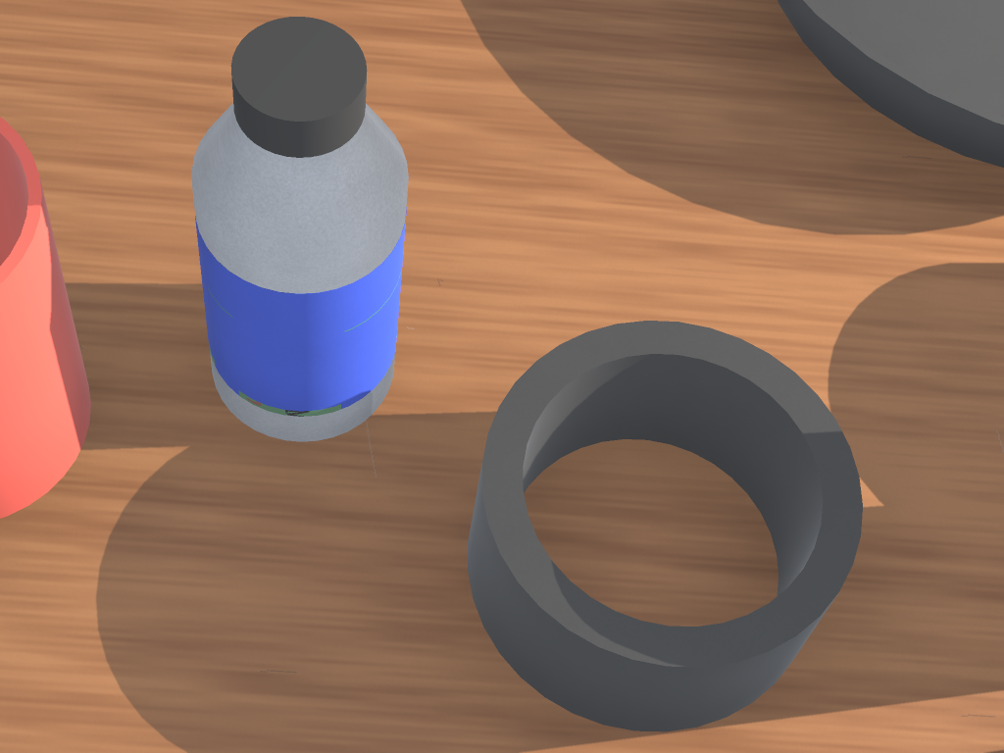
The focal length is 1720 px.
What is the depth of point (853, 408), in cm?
50.3
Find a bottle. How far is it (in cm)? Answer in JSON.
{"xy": [300, 234], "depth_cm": 39.9}
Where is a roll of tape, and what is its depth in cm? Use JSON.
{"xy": [706, 419], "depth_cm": 47.3}
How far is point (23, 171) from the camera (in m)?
0.403
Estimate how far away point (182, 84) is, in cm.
53.9
